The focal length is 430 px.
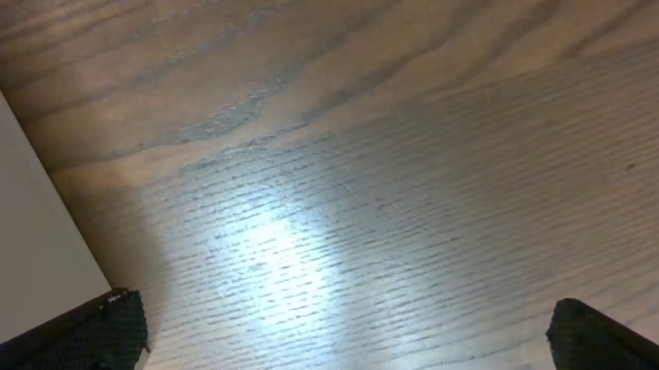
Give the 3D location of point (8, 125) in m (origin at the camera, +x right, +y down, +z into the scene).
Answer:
(-0.150, -0.028, 0.205)

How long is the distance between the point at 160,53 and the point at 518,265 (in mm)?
215

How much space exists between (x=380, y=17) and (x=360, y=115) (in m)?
0.045

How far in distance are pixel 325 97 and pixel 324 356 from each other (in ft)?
0.516

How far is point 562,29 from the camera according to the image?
19.0 centimetres

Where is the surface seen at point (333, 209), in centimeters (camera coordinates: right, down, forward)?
(0.2, 1.3, 22.8)

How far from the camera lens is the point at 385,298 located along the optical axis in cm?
24.9

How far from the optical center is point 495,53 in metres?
0.195

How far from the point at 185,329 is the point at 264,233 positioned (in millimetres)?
81

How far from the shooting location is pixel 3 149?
199 mm

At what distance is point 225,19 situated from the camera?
19.1cm

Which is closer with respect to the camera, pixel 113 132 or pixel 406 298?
pixel 113 132

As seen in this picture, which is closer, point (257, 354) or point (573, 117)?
point (573, 117)

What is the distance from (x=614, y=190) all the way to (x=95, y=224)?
0.274 meters

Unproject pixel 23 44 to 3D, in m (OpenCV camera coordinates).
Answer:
(-0.139, -0.064, 0.197)

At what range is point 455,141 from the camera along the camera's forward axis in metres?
0.212

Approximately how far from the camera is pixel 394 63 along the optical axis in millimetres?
198

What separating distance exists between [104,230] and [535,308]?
0.245m

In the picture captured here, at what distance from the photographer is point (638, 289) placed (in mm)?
244

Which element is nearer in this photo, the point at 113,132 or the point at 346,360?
the point at 113,132

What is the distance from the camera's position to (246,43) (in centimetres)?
19.5
